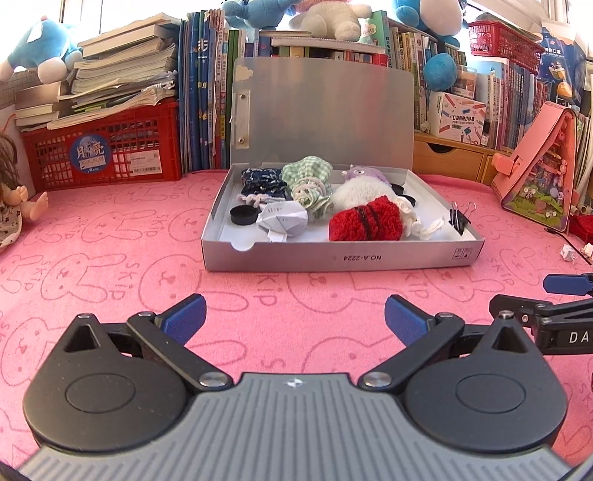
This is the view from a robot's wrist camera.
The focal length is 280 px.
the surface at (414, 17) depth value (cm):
39
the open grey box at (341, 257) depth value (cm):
25
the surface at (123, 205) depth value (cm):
36
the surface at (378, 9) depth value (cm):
38
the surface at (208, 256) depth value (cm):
24
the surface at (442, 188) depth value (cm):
48
